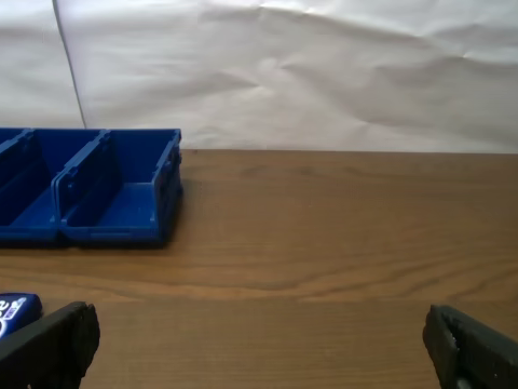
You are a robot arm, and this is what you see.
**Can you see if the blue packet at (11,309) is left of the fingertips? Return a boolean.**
True

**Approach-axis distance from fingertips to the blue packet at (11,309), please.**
~12.3 centimetres.

